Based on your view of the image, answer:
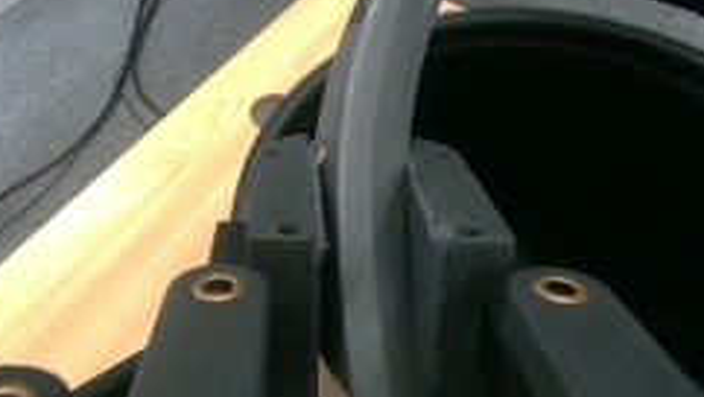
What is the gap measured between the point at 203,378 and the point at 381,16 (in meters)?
0.059

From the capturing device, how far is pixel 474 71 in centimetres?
31.5

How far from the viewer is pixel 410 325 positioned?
86 millimetres

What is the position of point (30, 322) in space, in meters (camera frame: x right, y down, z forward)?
(-0.256, 0.099, 0.488)

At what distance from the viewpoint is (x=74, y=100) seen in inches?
55.70

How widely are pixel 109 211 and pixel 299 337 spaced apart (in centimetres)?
51.4

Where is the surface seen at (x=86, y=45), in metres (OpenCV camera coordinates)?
(-0.669, -0.385, 1.519)

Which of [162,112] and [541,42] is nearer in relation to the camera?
[541,42]

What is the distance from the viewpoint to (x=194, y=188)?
567 millimetres

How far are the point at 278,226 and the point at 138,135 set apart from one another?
54.03 inches

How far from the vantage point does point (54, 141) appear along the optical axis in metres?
1.344

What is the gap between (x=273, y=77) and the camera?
651 mm

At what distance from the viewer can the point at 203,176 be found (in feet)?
1.889

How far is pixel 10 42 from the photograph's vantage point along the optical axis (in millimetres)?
1517

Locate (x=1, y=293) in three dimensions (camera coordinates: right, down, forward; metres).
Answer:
(-0.289, 0.078, 0.501)

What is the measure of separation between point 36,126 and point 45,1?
458 mm

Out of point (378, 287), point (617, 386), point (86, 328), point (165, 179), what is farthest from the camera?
point (165, 179)

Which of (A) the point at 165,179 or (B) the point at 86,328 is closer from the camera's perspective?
(B) the point at 86,328

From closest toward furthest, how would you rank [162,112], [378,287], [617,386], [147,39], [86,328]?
[617,386], [378,287], [86,328], [162,112], [147,39]

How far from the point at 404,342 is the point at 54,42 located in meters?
1.678

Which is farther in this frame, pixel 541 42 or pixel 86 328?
pixel 86 328

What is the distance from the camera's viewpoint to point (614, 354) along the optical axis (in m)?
0.064

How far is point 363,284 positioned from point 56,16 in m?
1.755
